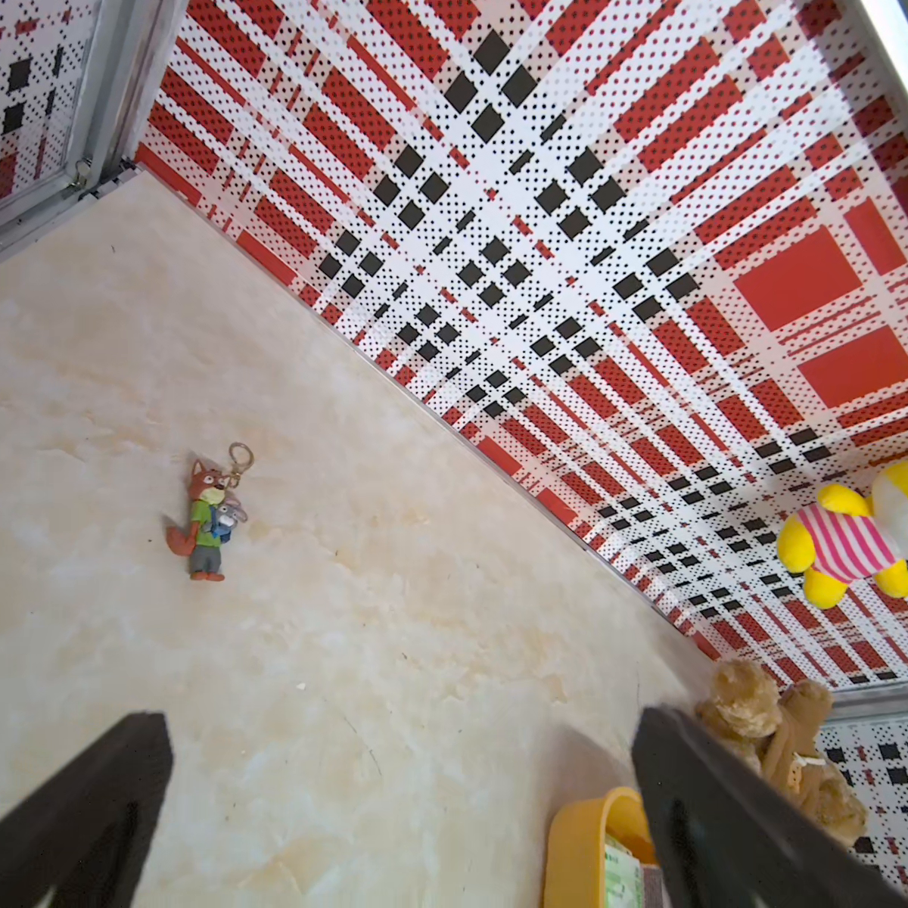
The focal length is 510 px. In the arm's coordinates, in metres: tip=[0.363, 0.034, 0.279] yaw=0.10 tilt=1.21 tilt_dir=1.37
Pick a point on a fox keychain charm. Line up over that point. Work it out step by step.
Fox keychain charm: at (209, 518)
Spot straight below the gripper: (76, 810)
Offset right in the picture ~ 0.025 m
Offset up in the picture ~ 0.160 m
Picture right, in the arm's axes = (cos(yaw), sin(yaw)) = (cos(0.10), sin(0.10)) = (0.995, 0.100)
Picture up, in the arm's axes = (-sin(yaw), cos(yaw)) = (-0.100, 0.995)
Move = offset right * picture right + offset up * picture up = 0.025 * (0.995, 0.100) + 0.160 * (-0.100, 0.995) = (0.009, 0.162) m
New position = tip + move = (0.363, 0.034) + (0.009, 0.162) = (0.372, 0.196) m
Distance to move = sqrt(0.009**2 + 0.162**2) = 0.162 m
Already lined up (within 0.02 m)? 0.162 >= 0.02, so no
